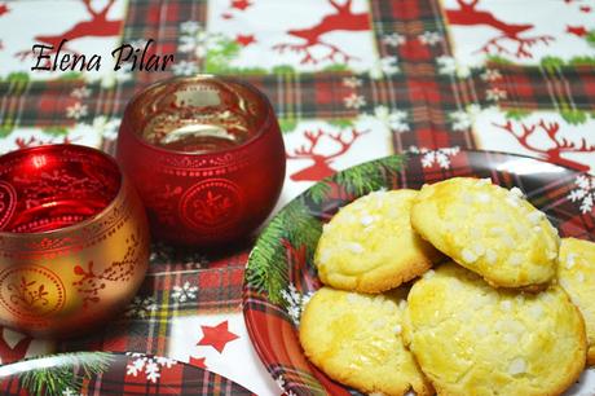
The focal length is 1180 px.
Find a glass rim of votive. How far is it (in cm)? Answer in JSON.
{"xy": [192, 79], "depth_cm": 65.1}
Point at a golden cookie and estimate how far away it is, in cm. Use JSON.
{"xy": [488, 231], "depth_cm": 53.0}
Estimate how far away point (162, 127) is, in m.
0.654
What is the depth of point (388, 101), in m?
0.792
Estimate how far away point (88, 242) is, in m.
0.548
